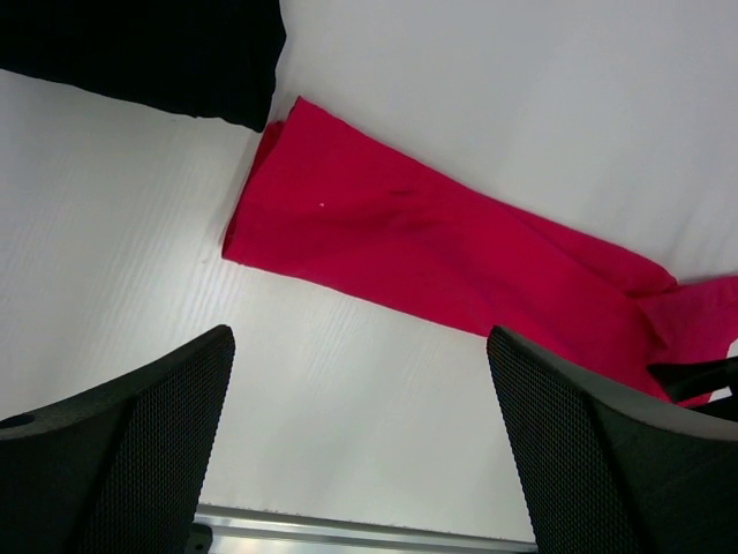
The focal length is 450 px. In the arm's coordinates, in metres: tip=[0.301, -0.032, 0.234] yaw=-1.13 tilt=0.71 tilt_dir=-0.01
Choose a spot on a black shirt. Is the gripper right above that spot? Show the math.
Black shirt: pixel (138, 52)
Spot straight below the gripper: (264, 237)
Gap right in the image ≈ -0.069 m
Gap up in the image ≈ 0.112 m
Image right, in the arm's axes = (cos(yaw), sin(yaw)) = (cos(-1.13), sin(-1.13)) = (0.427, -0.904)
Image up, in the arm's axes = (-sin(yaw), cos(yaw)) = (0.904, 0.427)
Move = gap right · image right + gap up · image up = -0.069 · (0.427, -0.904) + 0.112 · (0.904, 0.427) = (0.072, 0.110) m
Goal = tip + move = (0.301, -0.032) + (0.072, 0.110) = (0.373, 0.078) m
Distance to move = √(0.072² + 0.110²) = 0.131 m
Lined up (within 0.02 m)? 0.131 ≥ 0.02, so no
